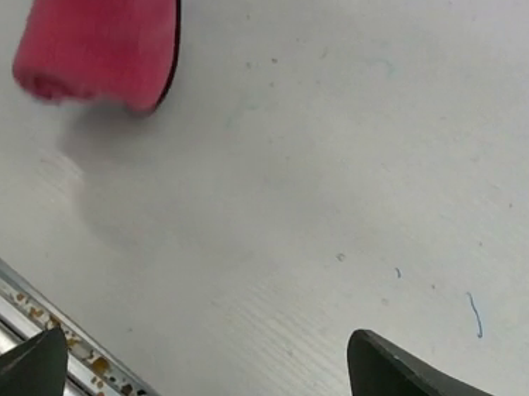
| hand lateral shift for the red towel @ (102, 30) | left: 4.4 cm |
